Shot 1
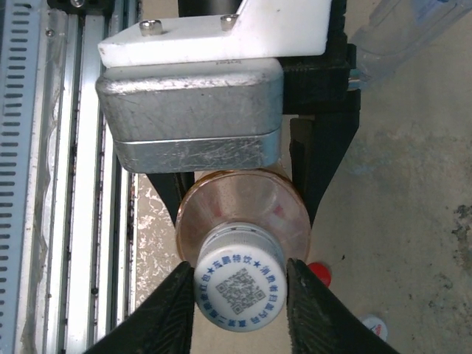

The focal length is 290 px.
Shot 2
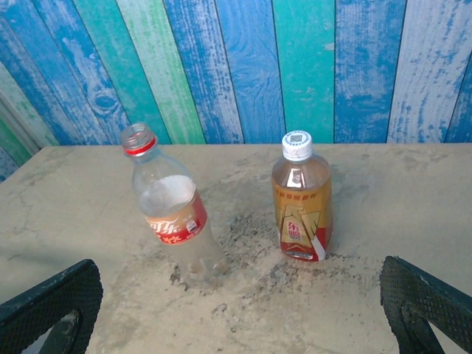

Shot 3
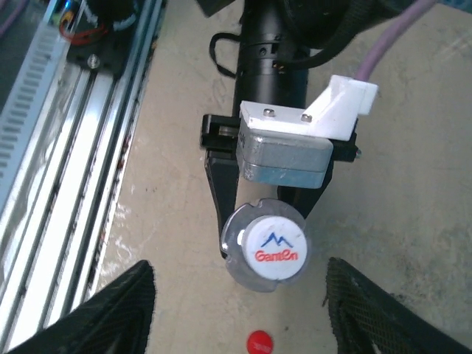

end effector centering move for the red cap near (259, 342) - 2.4 cm right / 25.6 cm down
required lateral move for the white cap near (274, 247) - right
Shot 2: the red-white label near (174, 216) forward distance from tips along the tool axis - 16.3 cm
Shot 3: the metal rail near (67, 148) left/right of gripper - left
